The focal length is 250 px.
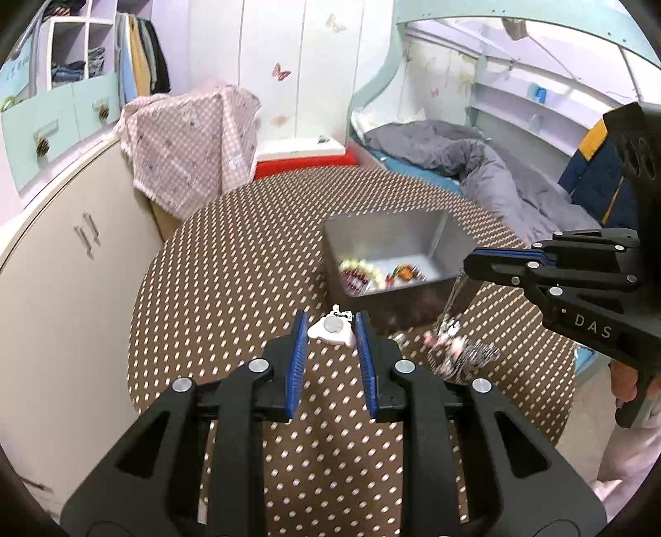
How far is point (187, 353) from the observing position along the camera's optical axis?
189mm

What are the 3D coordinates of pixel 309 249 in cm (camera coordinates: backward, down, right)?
(-30.3, -0.8, -2.6)

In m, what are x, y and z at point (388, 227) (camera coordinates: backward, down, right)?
(-0.260, -0.029, 0.059)

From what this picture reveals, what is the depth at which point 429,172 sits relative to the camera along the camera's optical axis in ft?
4.029

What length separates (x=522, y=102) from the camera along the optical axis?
1.208 metres

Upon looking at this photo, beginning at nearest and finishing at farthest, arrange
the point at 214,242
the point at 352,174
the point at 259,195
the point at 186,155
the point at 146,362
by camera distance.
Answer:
the point at 146,362
the point at 214,242
the point at 259,195
the point at 352,174
the point at 186,155

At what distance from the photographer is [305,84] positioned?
1410 millimetres

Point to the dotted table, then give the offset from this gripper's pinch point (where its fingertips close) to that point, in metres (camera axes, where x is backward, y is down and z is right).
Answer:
(231, 298), offset (-0.109, 0.007, -0.099)

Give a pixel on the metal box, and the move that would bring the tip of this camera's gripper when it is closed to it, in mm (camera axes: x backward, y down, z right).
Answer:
[388, 231], offset (-133, -60, 61)

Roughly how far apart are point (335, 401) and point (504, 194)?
0.948 meters

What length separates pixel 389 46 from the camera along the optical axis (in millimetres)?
1309

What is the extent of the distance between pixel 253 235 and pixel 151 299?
0.151 metres

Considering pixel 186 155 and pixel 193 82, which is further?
pixel 193 82

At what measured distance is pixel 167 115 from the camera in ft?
2.403

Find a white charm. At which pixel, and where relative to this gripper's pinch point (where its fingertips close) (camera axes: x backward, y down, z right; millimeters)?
(333, 329), offset (10, 1, 1)

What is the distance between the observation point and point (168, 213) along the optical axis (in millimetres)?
1012

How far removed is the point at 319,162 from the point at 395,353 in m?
1.534

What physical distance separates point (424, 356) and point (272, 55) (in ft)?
5.710

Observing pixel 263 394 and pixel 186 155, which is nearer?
pixel 263 394

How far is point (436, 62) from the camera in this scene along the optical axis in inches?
56.46
